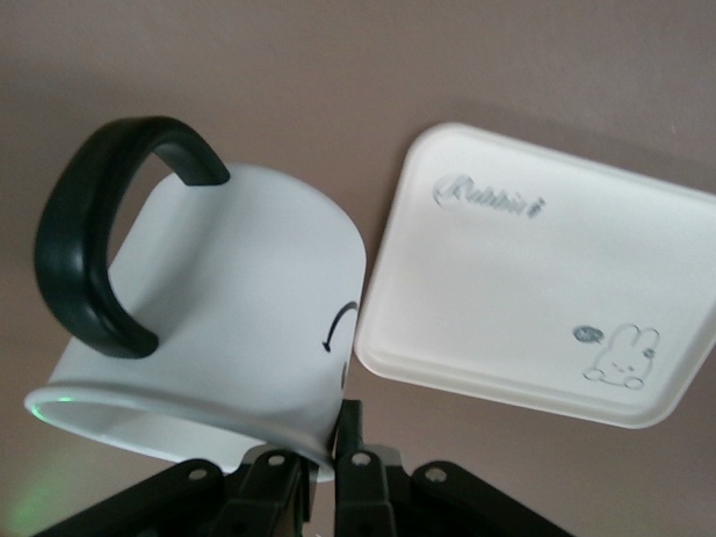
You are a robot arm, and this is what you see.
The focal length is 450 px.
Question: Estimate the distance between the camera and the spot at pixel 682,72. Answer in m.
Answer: 0.322

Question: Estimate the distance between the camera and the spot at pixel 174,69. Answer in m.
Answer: 0.319

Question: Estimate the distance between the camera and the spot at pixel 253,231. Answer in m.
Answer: 0.143

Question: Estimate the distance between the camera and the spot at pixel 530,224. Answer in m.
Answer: 0.357

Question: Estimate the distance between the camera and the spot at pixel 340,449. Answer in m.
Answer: 0.127

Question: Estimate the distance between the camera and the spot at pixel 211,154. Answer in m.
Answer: 0.140

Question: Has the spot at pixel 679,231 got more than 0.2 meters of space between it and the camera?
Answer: Yes.

